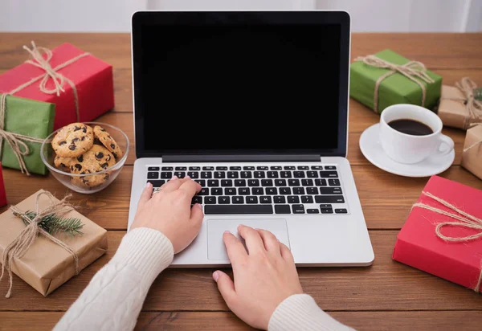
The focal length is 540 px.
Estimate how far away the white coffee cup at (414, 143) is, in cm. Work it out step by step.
Opposite edges: (379, 140), (452, 140)
Physical span ≈ 14.4 cm
Span in the image = 452 − 379 = 73 px
Depth = focal length × physical span / span in the image = 540 × 14.4 / 73 = 106.5 cm
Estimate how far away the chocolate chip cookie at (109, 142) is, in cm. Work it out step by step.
Opposite edges: (93, 126), (120, 156)
Physical span ≈ 7.4 cm
Span in the image = √((120 − 93)² + (156 − 126)²) = 40 px
Depth = focal length × physical span / span in the image = 540 × 7.4 / 40 = 99.9 cm
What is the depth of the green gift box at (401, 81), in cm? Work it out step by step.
Opposite edges: (349, 81), (441, 81)
Physical span ≈ 20.4 cm
Span in the image = 441 − 349 = 92 px
Depth = focal length × physical span / span in the image = 540 × 20.4 / 92 = 119.7 cm
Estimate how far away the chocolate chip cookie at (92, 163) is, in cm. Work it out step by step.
Opposite edges: (72, 182), (112, 153)
Physical span ≈ 8.8 cm
Span in the image = √((112 − 72)² + (182 − 153)²) = 49 px
Depth = focal length × physical span / span in the image = 540 × 8.8 / 49 = 97.0 cm
